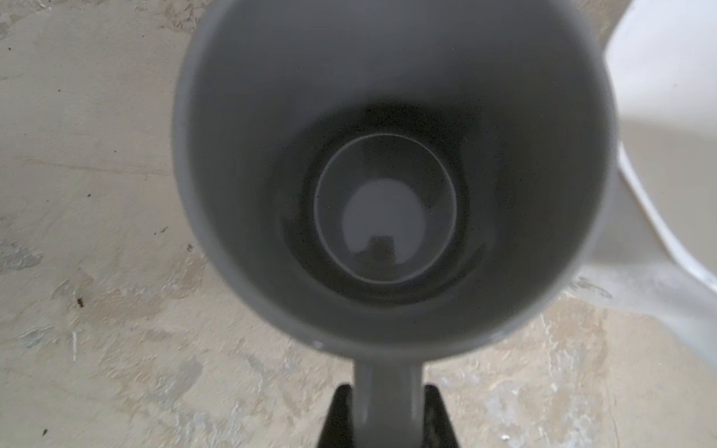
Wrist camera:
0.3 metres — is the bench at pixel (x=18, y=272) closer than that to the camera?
Yes
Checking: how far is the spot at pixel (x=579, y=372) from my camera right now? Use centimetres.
I'd estimate 16.3 centimetres.
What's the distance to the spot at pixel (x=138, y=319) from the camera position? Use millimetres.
Roughly 192 millimetres.
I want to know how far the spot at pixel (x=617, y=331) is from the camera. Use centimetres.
16.3 centimetres.
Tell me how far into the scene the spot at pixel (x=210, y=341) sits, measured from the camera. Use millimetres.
Roughly 186 millimetres from the viewpoint.
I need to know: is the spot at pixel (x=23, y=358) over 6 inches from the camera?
Yes
